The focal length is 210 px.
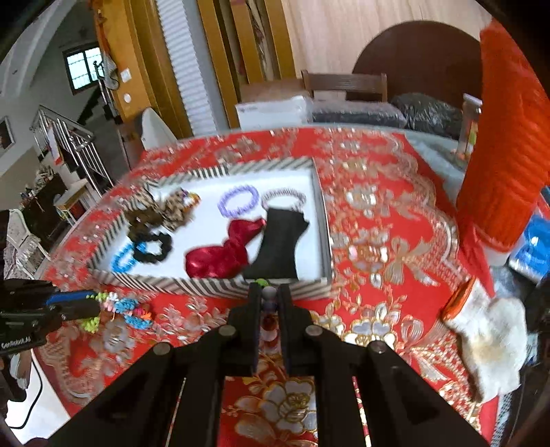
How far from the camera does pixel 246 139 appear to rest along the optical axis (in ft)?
1.762

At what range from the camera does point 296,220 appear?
0.228 m

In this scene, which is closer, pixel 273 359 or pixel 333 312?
pixel 273 359

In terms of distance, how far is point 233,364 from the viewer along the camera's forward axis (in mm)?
66

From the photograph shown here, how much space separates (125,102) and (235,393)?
1.613 m

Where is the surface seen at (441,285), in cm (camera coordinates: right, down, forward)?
(19.0, 5.3, 16.3)

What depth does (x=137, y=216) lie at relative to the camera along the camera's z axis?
0.966 feet

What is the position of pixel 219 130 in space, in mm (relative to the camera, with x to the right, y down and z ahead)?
(-291, -656, 1185)

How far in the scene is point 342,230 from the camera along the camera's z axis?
0.808 feet

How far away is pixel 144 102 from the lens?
0.966 m

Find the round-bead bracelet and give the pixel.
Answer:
(268, 295)

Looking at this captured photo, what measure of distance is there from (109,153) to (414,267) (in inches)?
139.16

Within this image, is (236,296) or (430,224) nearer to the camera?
(236,296)

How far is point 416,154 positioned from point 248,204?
0.389 metres

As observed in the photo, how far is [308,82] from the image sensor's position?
0.735 m

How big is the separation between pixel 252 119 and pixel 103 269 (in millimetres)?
670

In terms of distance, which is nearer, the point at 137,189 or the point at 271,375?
the point at 271,375

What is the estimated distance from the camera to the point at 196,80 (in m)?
0.921
